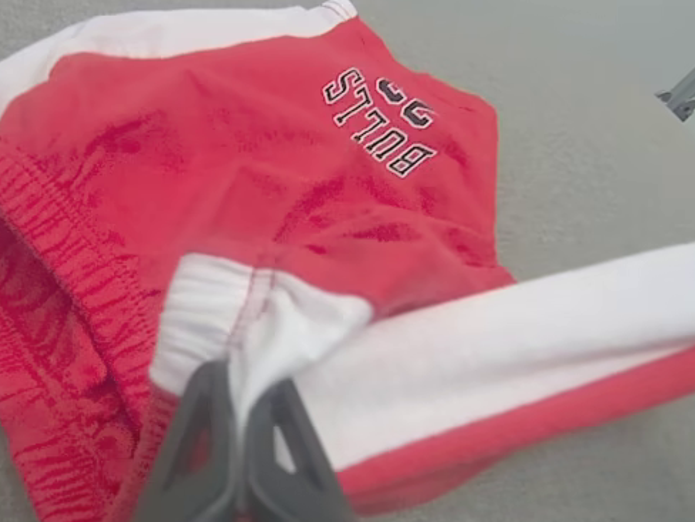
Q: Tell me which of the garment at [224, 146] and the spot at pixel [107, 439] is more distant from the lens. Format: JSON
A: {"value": "garment at [224, 146]"}
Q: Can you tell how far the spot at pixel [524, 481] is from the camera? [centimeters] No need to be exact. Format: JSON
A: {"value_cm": 27}
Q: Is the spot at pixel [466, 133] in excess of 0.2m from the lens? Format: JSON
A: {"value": true}
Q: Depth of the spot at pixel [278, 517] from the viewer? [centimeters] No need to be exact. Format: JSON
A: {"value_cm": 8}
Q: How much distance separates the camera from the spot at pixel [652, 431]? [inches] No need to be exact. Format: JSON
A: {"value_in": 13}
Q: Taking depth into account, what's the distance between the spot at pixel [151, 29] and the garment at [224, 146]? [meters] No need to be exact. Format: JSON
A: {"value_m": 0.08}
